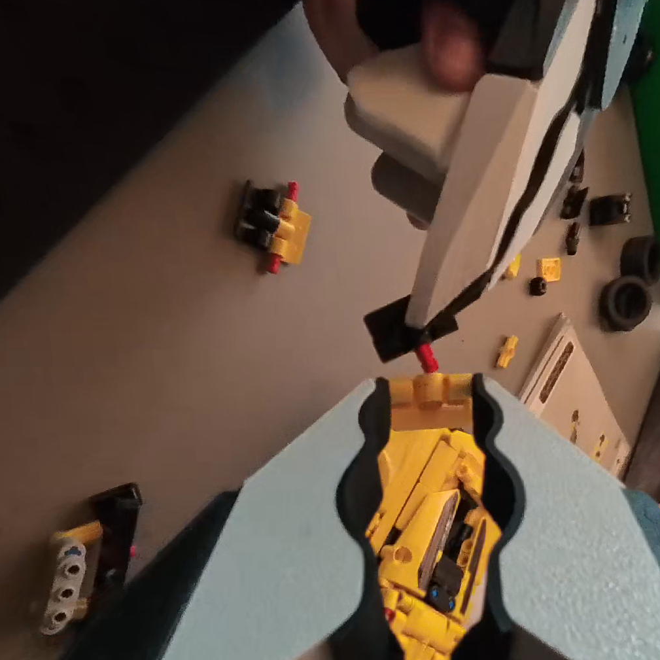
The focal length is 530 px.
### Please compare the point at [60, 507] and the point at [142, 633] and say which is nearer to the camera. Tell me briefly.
Closer: the point at [142, 633]

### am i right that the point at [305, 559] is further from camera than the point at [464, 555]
No.

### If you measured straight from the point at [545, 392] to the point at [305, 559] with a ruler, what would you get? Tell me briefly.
Straight line: 34.0 cm.

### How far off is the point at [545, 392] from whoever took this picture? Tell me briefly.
37.3 cm or so.

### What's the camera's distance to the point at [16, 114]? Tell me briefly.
The depth is 18.4 cm.

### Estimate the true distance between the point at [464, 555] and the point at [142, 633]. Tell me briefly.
They're about 21.4 cm apart.

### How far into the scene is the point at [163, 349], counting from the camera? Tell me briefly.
Somewhere near 22.5 cm.

